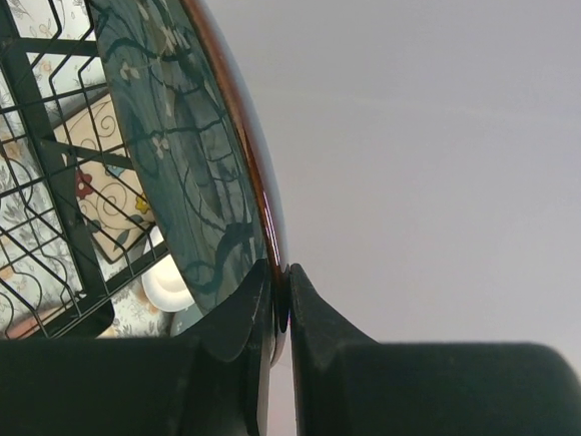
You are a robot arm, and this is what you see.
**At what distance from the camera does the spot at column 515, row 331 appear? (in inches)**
24.2 in

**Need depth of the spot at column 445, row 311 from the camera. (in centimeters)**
66.6 cm

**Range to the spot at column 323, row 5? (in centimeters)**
44.6 cm

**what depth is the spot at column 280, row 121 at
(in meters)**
0.577 m

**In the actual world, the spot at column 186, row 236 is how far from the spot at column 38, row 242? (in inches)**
14.6 in

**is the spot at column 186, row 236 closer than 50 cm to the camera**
yep

